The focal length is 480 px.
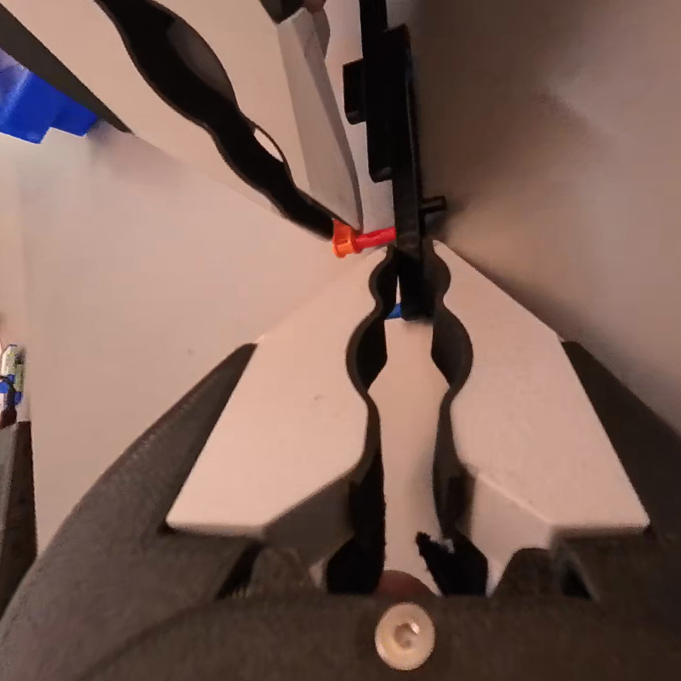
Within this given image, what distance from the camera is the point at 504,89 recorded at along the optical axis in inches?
5.52

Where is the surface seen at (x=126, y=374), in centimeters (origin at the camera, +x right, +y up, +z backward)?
(-11.0, -1.5, -28.1)

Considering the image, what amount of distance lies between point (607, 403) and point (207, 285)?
0.199 meters

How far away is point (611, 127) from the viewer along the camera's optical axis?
116 mm

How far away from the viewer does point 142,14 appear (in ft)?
0.417

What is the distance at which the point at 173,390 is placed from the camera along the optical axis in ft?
0.807

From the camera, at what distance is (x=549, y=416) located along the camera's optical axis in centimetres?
7.6

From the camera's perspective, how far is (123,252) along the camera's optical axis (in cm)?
30.8

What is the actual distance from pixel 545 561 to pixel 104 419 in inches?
10.85

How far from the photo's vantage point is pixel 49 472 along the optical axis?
323 mm

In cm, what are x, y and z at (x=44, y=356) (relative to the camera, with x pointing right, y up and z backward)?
(-19.6, -0.6, -36.5)

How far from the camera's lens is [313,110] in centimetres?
12.5

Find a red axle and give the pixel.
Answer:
(377, 240)
